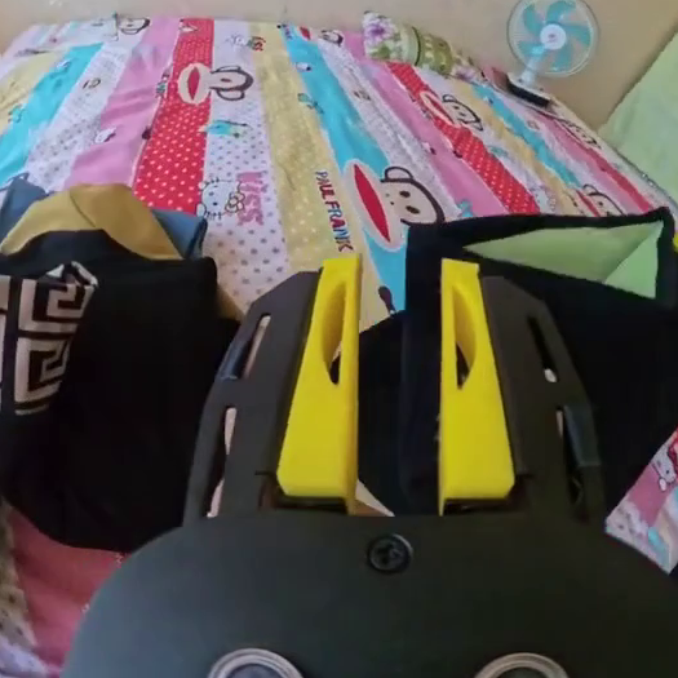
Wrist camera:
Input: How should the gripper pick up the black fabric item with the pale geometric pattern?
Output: It should pinch a fold of the fabric gently and lift slowly, so that the material is neither snagged nor stretched.
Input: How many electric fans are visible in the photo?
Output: There is one electric fan visible.
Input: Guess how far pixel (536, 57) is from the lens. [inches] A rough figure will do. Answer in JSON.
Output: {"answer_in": 44}
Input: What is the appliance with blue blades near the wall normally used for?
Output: Circulating air for cooling
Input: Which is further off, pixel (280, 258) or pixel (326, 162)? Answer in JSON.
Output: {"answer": "pixel (326, 162)"}
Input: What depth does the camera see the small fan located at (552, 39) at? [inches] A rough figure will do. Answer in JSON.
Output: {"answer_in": 40}
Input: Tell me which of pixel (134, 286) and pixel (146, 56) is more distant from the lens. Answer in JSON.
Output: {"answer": "pixel (146, 56)"}
